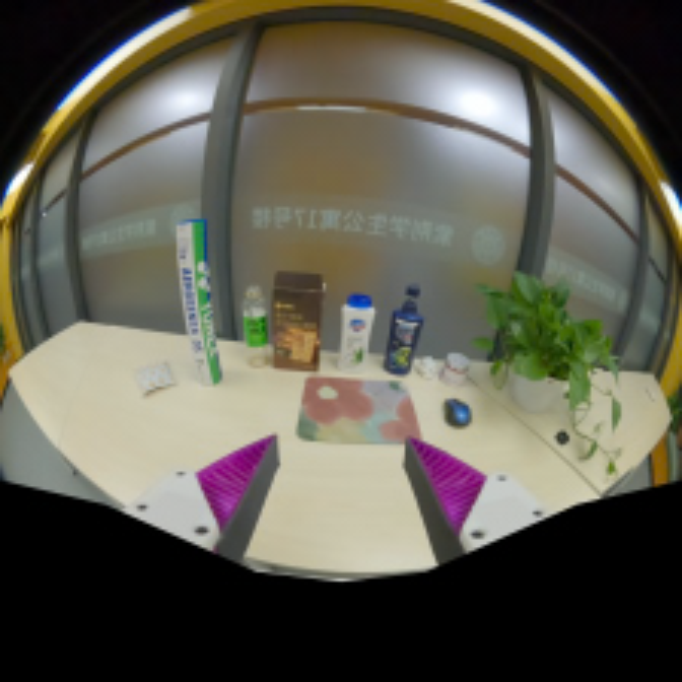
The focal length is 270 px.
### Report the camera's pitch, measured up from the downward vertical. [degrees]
60

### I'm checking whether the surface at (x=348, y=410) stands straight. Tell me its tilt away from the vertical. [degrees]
90

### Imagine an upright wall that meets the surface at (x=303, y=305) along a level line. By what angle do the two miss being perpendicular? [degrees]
89

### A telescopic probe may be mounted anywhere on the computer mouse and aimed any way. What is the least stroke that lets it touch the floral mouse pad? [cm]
7

